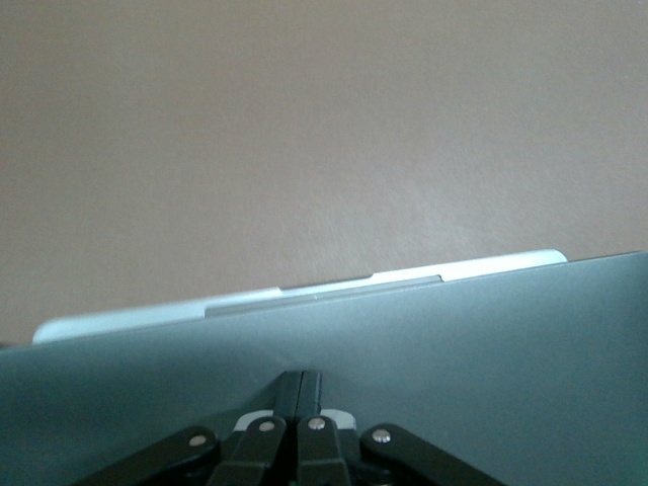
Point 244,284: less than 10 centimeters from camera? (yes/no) no
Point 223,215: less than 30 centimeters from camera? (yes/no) yes
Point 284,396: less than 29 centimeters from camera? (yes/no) yes
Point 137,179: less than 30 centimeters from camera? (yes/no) yes
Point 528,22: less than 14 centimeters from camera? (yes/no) no
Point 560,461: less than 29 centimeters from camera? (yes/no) yes
